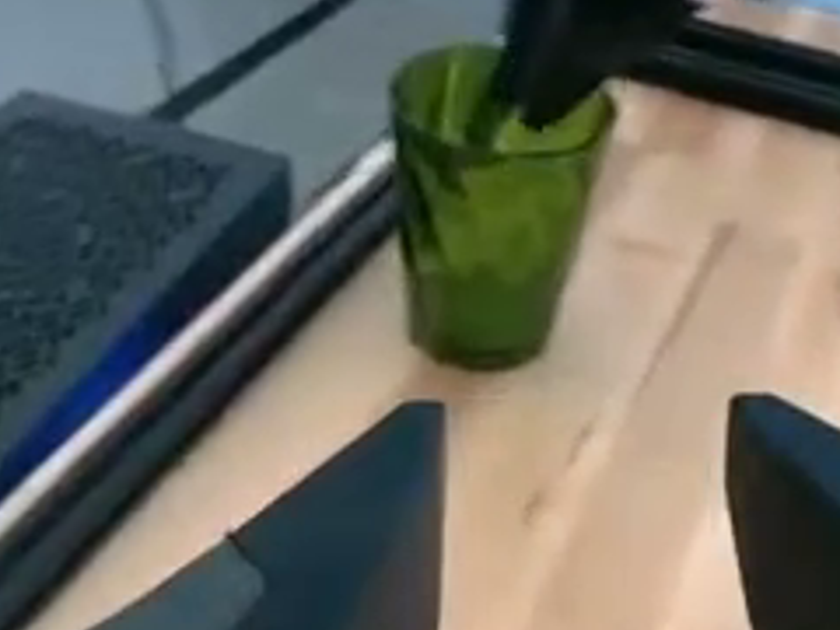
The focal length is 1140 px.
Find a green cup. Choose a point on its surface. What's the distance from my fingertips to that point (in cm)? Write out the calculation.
Where the fingertips would meet: pixel (601, 456), depth ~ 11.0 cm
Green cup: pixel (498, 176), depth ~ 42.6 cm
Ahead = object depth - fingertip depth = 42.6 - 11.0 = 31.6 cm
Right of the fingertips ~ -0.9 cm
Down from the fingertips ~ -5.0 cm
Total distance = sqrt(ahead**2 + right**2 + down**2) = sqrt(31.6**2 + (-0.9)**2 + (-5.0)**2) = 32.0 cm
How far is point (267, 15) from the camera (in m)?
2.477
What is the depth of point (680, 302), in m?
0.540
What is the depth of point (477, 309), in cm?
46.8
